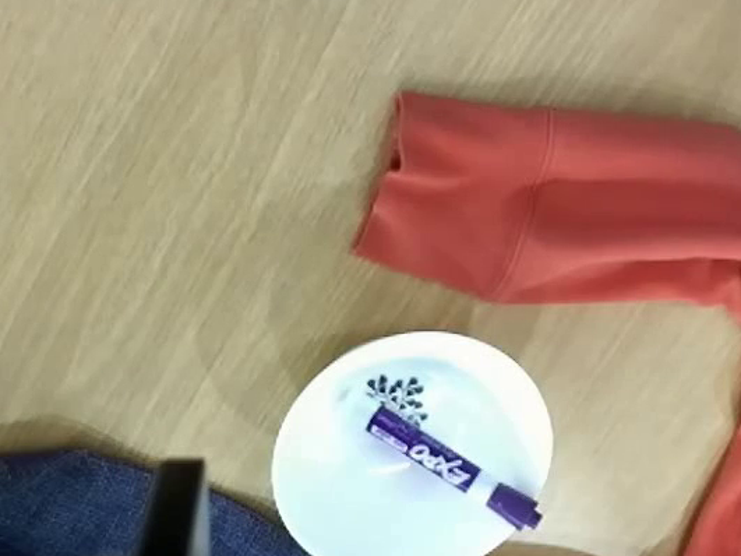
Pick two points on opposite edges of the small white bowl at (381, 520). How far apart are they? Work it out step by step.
True span: about 15.2 cm
Edge pixels: (275, 502), (547, 411)
Span in pixels = sqrt((547 - 275)^2 + (502 - 411)^2) = 287 px
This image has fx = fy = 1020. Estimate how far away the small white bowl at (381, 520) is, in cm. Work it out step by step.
Depth = focal length * true span / span in pixels = 1020 * 15.2 / 287 = 54.0 cm
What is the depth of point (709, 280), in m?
0.555
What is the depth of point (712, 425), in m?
0.621
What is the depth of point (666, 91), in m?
0.524
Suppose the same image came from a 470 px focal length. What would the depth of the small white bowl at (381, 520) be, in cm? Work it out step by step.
Depth = focal length * true span / span in pixels = 470 * 15.2 / 287 = 24.9 cm
